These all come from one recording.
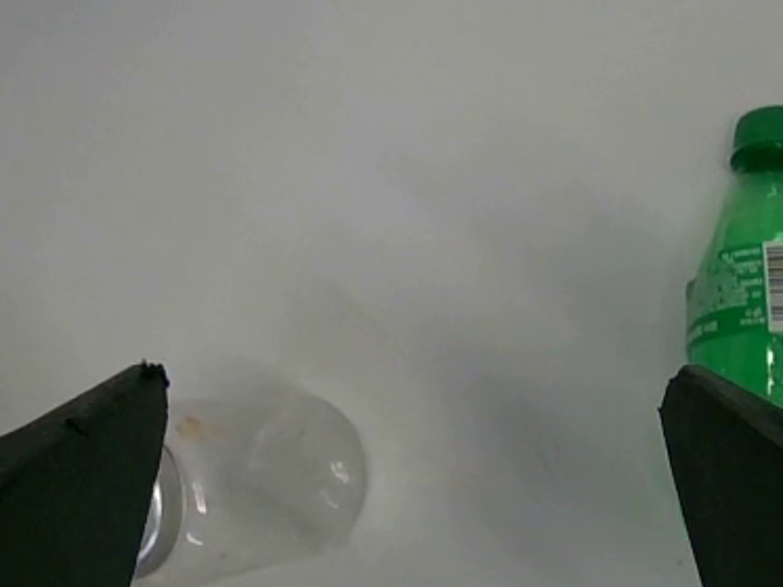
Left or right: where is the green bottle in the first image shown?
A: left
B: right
B

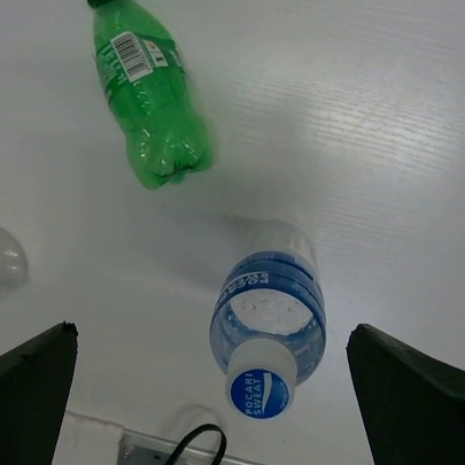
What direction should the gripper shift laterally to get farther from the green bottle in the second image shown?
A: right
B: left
A

